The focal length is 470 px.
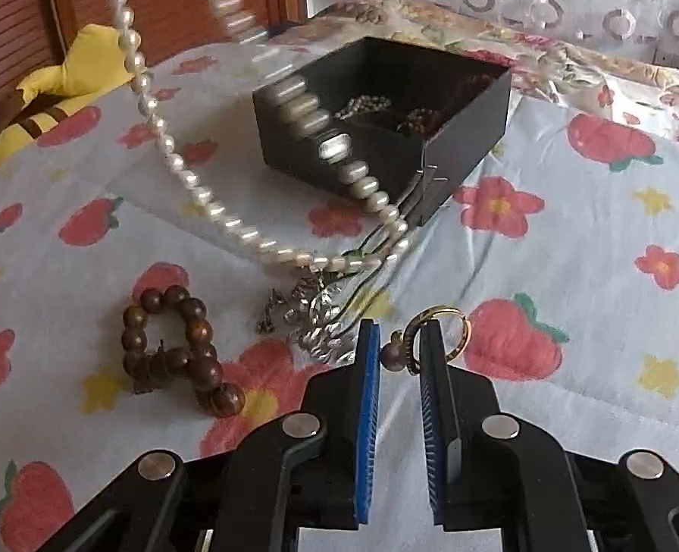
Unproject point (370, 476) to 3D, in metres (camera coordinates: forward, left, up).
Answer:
(0.080, -0.005, -0.037)

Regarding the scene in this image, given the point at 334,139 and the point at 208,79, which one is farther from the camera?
the point at 208,79

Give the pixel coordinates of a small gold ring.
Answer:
(445, 325)

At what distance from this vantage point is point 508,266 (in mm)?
236

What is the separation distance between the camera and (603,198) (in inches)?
10.48

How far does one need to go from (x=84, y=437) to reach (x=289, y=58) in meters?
0.41

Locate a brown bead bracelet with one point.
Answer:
(175,354)

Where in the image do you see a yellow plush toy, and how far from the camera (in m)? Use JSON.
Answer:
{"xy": [46, 96], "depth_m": 0.653}

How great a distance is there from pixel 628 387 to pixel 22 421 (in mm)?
292

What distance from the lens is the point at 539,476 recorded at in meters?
0.07

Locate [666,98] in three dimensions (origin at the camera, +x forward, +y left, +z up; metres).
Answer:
(0.888, -0.807, 0.427)

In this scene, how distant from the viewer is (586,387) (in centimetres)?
18.2

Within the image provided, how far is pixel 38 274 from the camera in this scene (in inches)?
10.30

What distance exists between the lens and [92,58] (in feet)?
2.06

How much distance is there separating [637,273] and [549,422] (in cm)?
11.0

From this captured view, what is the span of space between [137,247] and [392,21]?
117.3cm

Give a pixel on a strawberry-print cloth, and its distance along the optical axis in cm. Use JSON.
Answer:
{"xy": [630, 316], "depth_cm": 20.3}

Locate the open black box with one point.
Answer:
(387,119)

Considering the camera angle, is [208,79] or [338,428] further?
[208,79]

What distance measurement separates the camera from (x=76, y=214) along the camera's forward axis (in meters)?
0.30

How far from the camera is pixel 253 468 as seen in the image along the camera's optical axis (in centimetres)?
7.3

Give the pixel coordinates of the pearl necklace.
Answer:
[152,104]

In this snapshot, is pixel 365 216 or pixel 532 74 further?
pixel 532 74
